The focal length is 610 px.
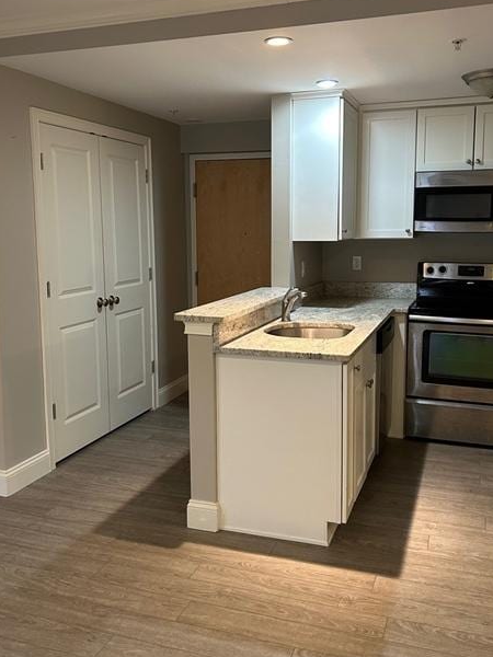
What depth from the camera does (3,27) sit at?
9.46 ft

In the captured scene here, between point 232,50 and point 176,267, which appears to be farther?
point 176,267

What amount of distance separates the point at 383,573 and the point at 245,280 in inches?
114

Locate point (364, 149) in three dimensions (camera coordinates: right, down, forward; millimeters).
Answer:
(815, -1241, 4142)

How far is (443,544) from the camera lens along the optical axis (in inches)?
110

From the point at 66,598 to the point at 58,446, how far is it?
1412 mm

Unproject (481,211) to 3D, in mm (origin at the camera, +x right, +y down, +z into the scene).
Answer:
(1536, -763, 3913)

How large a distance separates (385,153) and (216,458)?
2.42m

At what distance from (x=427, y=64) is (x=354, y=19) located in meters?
0.81

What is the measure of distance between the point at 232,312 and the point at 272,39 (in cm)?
124

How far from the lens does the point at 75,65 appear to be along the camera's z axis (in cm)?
307

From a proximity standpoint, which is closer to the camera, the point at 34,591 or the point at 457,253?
the point at 34,591

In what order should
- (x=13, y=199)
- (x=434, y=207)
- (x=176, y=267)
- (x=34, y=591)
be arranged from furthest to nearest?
(x=176, y=267), (x=434, y=207), (x=13, y=199), (x=34, y=591)

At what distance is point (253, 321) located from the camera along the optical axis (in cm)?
322

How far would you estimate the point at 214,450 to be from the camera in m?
2.92

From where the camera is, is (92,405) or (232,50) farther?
(92,405)

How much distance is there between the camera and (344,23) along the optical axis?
242 cm

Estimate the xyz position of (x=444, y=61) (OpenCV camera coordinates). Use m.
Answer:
(0.99, -1.33, 2.96)

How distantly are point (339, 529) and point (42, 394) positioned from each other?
72.4 inches

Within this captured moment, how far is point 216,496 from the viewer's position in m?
2.95

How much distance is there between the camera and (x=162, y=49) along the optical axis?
2.76 metres

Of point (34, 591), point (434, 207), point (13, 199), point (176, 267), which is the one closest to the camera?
point (34, 591)

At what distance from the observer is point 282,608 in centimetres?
237
